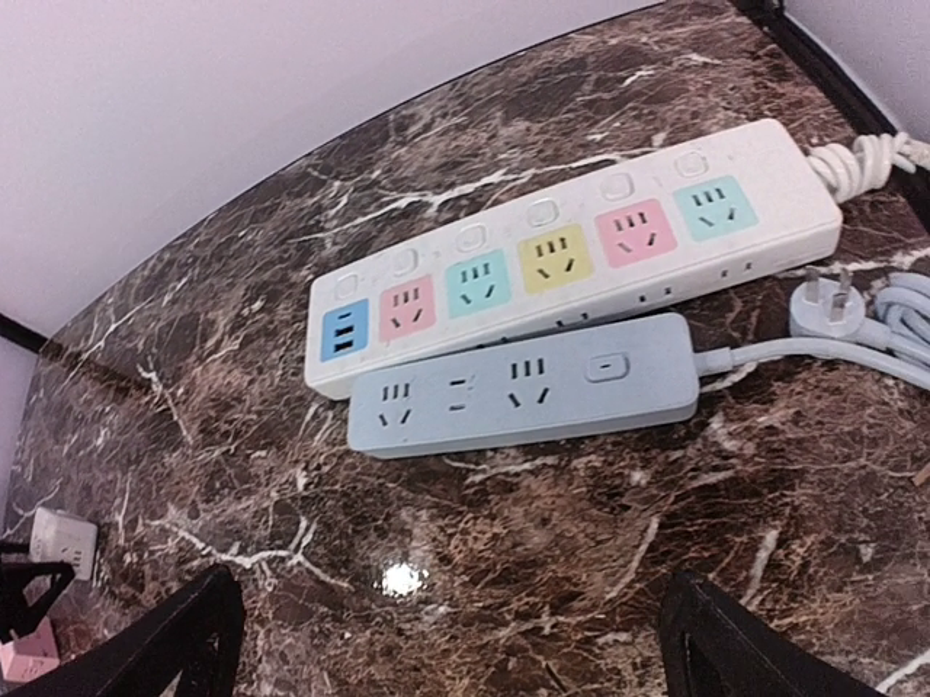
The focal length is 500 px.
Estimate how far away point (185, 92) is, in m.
0.400
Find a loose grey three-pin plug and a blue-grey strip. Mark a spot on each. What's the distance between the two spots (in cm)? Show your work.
Loose grey three-pin plug: pixel (837, 310), depth ≈ 16.5 cm
Blue-grey strip: pixel (523, 385), depth ≈ 22.1 cm
Difference in the image plane ≈ 13.3 cm
Depth difference = 22.1 - 16.5 = 5.6 cm
Distance = sqrt(difference in the image plane^2 + depth difference^2) = sqrt(13.3^2 + 5.6^2) = 14.4 cm
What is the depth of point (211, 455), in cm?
34.2
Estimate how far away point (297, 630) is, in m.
0.249
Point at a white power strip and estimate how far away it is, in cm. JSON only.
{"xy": [574, 269], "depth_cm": 23.1}
